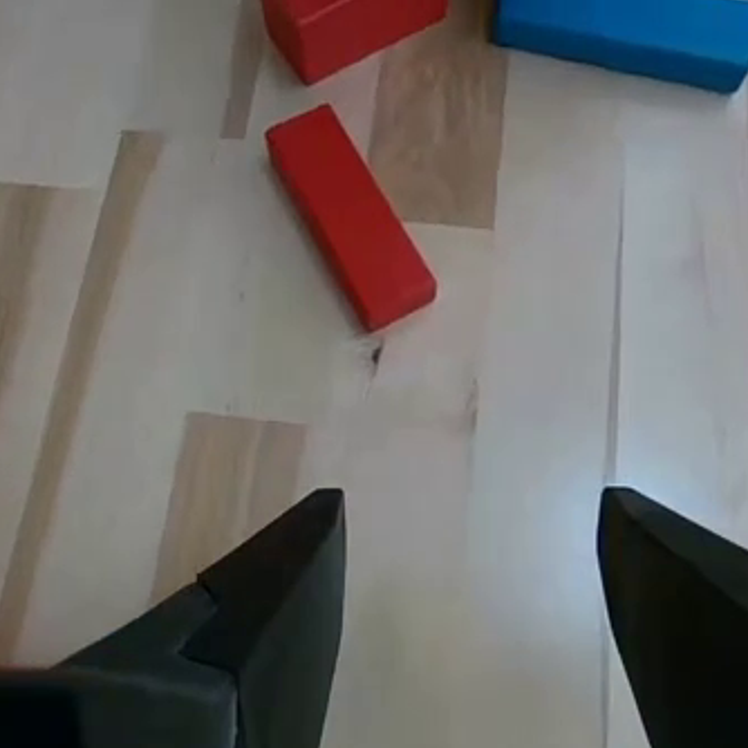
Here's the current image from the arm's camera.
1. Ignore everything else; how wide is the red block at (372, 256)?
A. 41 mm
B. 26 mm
B
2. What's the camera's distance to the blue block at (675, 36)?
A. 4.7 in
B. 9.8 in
B
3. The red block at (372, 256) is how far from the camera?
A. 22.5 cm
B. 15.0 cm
A
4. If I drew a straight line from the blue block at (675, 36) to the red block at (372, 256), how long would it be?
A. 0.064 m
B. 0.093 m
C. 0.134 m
C
